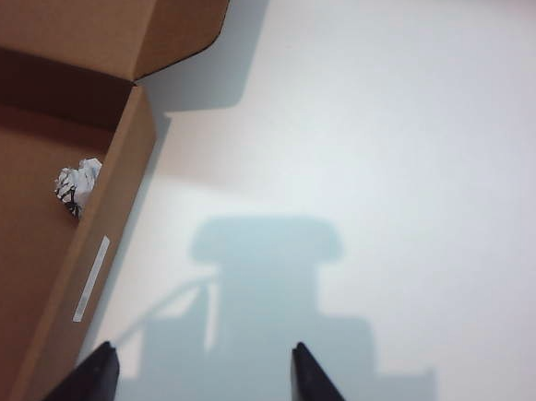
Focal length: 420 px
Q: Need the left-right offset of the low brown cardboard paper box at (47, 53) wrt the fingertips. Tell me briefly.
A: 96 mm left, more or less.
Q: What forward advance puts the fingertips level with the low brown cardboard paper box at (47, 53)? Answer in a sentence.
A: The low brown cardboard paper box at (47, 53) is 159 mm ahead.
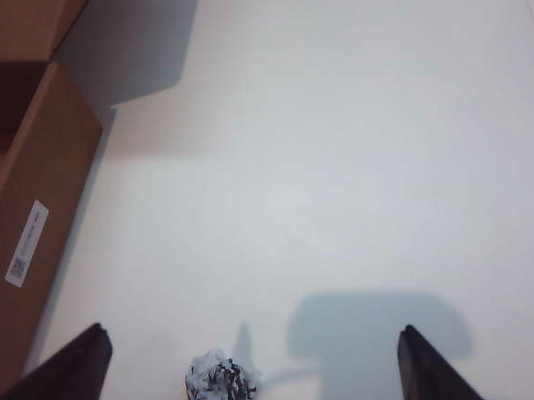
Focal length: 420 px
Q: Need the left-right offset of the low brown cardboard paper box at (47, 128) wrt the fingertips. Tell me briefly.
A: 127 mm left, more or less.
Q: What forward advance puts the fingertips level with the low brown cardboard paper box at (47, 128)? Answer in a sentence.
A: The low brown cardboard paper box at (47, 128) is 142 mm ahead.
